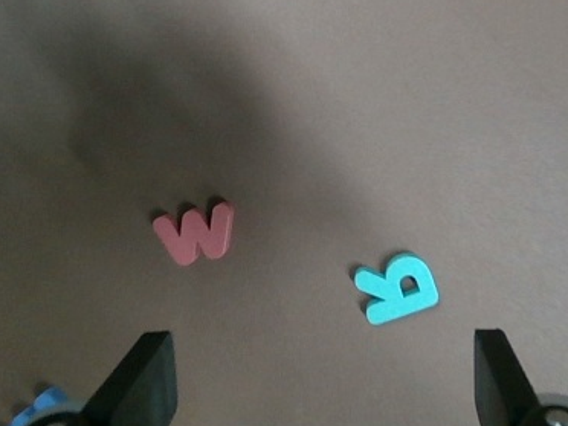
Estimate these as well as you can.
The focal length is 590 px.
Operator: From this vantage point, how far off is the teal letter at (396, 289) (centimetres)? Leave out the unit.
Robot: 27
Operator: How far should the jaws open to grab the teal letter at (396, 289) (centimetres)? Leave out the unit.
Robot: 3
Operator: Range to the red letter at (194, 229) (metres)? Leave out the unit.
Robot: 0.27
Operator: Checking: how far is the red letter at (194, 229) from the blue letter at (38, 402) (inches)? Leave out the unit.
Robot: 4
